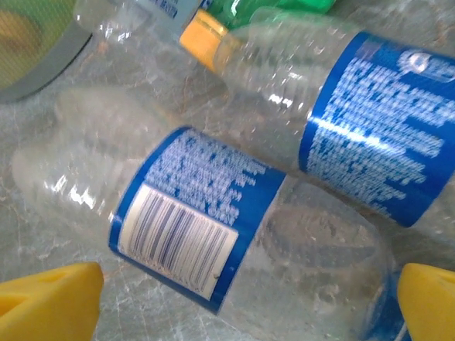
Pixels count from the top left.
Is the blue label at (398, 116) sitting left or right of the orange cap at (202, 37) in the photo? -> right
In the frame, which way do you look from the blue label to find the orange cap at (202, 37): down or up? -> up
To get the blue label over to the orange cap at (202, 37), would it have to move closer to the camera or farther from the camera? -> farther
